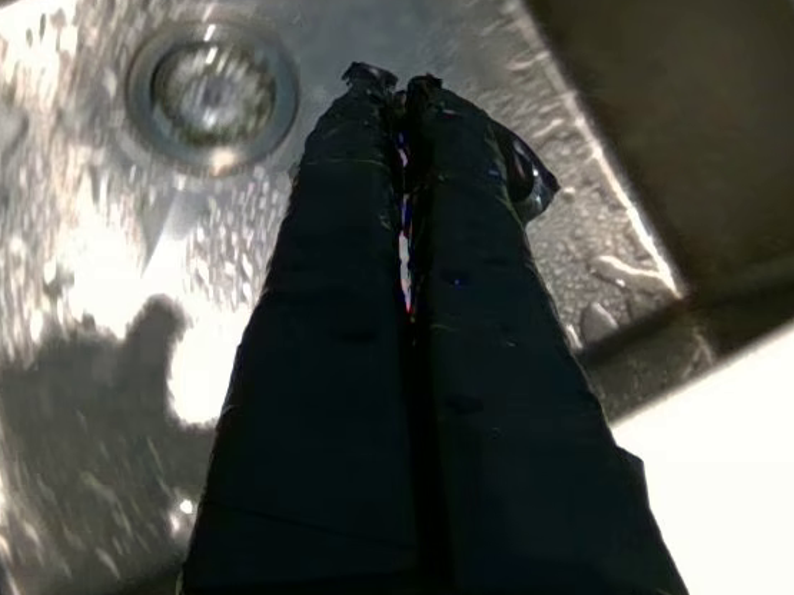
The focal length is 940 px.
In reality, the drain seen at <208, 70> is 11.3cm wide.
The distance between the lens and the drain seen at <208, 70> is 62.6cm.
